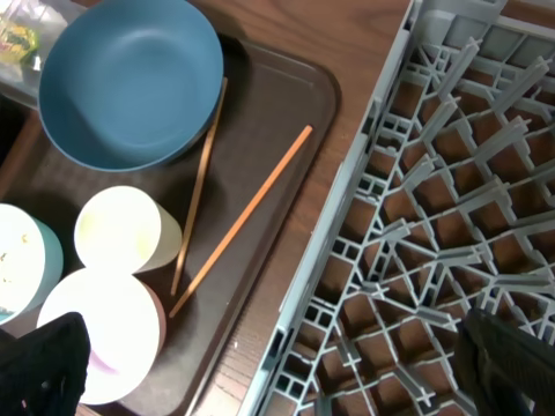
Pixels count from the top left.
From the lens, the spot at pixel (510, 27) is about 33.7 cm away.
The camera is separated from the spot at pixel (399, 75) by 37.2 cm.
Seen from the camera, the spot at pixel (534, 199) lies at a depth of 35.7 cm.
